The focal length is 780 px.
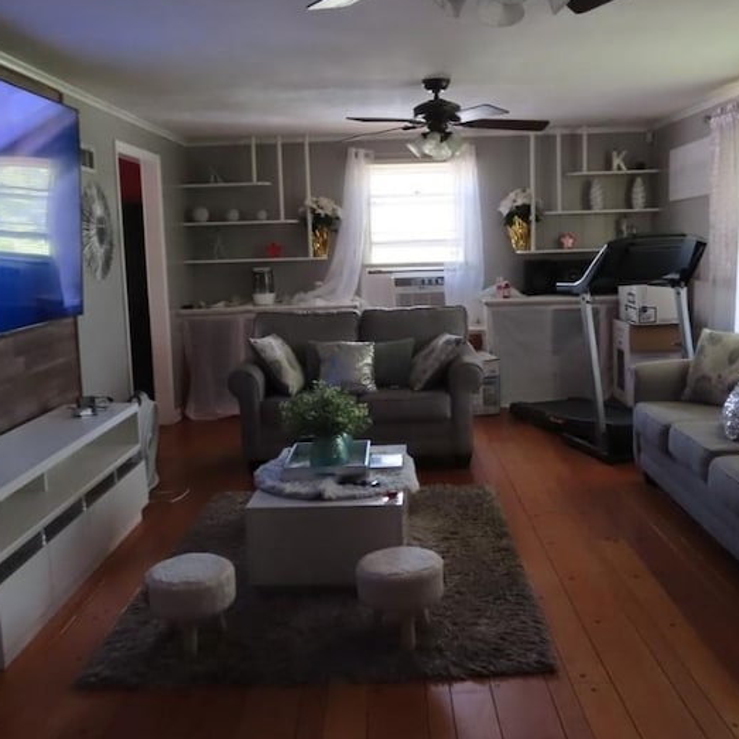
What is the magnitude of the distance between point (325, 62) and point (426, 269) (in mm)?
3039

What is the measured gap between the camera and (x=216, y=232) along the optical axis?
6.92 meters

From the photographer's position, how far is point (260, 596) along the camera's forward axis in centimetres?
315

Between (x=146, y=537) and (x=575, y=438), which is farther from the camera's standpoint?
(x=575, y=438)

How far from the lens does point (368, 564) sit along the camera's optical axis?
107 inches

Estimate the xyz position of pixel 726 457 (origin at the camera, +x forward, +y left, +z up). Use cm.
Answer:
(327, -151, -37)

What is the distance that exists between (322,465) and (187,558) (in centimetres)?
76

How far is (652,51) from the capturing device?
12.9ft

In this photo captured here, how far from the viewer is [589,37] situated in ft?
11.8

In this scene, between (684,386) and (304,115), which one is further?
(304,115)

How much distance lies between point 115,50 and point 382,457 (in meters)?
2.25

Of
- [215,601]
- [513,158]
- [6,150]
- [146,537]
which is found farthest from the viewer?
[513,158]

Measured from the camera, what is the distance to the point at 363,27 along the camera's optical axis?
3.31 metres

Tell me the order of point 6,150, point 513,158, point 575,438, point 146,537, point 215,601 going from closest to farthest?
1. point 215,601
2. point 6,150
3. point 146,537
4. point 575,438
5. point 513,158

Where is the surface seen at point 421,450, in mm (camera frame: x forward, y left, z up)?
(4766, -319, -489)

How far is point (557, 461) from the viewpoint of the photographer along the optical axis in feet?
16.0

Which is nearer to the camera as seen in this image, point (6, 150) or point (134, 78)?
point (6, 150)

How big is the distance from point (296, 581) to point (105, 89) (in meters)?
3.03

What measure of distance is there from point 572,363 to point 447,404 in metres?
2.07

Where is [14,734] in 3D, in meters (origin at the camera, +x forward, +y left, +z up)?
(2.36, 1.04, -1.07)

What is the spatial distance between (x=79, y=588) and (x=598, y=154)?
544cm

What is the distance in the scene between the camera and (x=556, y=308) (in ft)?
20.7

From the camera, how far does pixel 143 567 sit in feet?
11.6
